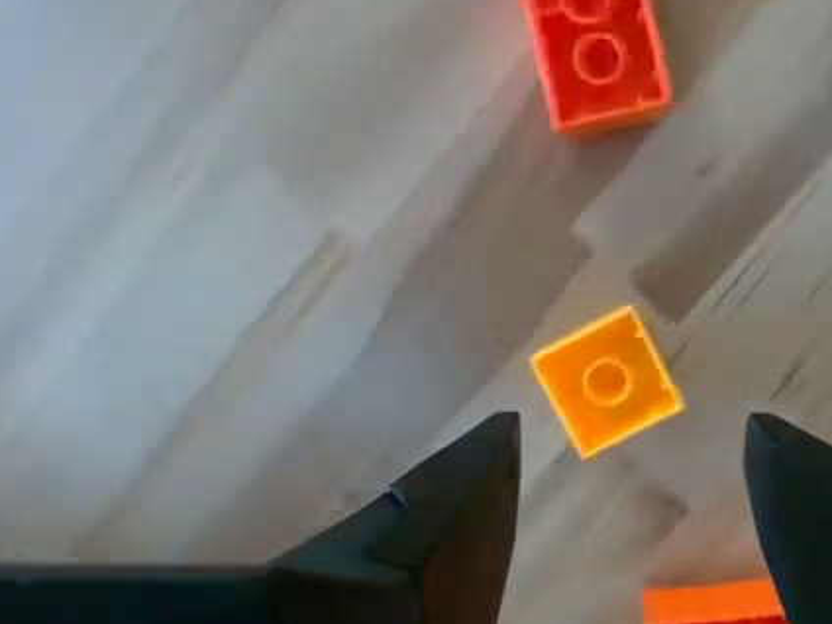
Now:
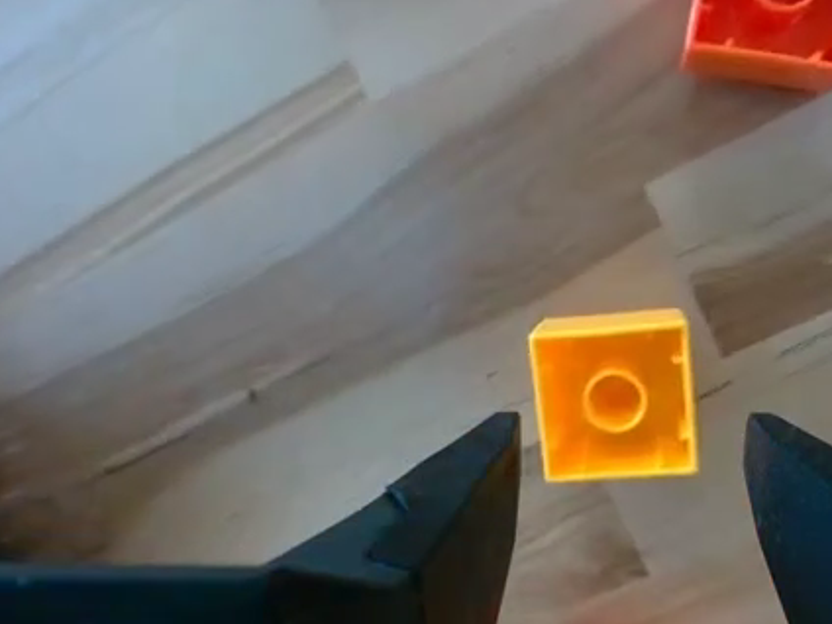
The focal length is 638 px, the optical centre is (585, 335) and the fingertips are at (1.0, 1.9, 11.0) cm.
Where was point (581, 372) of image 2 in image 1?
[575, 372]
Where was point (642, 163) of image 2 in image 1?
[563, 214]
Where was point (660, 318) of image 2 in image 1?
[616, 312]
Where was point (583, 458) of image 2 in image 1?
[602, 431]
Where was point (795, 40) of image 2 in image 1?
[623, 96]
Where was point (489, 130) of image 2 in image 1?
[449, 233]
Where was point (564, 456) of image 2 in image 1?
[588, 436]
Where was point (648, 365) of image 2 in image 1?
[620, 347]
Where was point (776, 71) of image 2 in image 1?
[620, 121]
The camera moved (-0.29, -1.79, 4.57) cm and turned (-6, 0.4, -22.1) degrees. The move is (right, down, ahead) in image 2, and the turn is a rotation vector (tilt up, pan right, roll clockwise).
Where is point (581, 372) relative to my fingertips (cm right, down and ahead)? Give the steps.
In image 1: (575, 372)
Lens distortion: small
With the camera's turn undone = (575, 372) rotated by (6, -0.4, 22.1) degrees = (570, 299)
Disparity in y = 299 - 372 = -73 px
Pixels from centre = 299 - 335 = -36 px
Depth = (focal length * move down - pixels from centre * move ahead) / disparity = (638 * (-1.79) - (-36) * 4.57) / (-73) = (-1142.02 - (-164.52)) / (-73) = -977.5 / (-73) = 13.4 cm
Right of the camera = (x - centre x) * depth / focal length = (581 - 585) * 13.4 / 638 = -0.1 cm
Down from the camera = (y - centre y) * depth / focal length = (372 - 335) * 13.4 / 638 = 0.8 cm
Offset = (right, down, depth) - fingertips = (-0.1, 0.8, 13.4) - (1.0, 1.9, 11.0) = (-1.1, -1.1, 2.4) cm
Between the fingers? no
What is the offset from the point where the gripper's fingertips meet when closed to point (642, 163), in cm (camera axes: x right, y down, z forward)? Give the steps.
In image 1: (563, 214)
Lens distortion: small
With the camera's turn undone = (563, 214) rotated by (6, -0.4, 22.1) degrees = (619, 145)
Disparity in x = 619 - 642 = -23 px
Pixels from centre = 619 - 585 = 34 px
Depth = (focal length * move right - pixels from centre * move ahead) / disparity = (638 * (-0.29) - 34 * 4.57) / (-23) = (-185.02 - 155.38) / (-23) = -340.4 / (-23) = 14.8 cm
Right of the camera = (x - centre x) * depth / focal length = (642 - 585) * 14.8 / 638 = 1.3 cm
Down from the camera = (y - centre y) * depth / focal length = (163 - 335) * 14.8 / 638 = -4.0 cm
Offset = (right, down, depth) - fingertips = (1.3, -4.0, 14.8) - (1.0, 1.9, 11.0) = (0.3, -5.9, 3.8) cm
Between the fingers? no
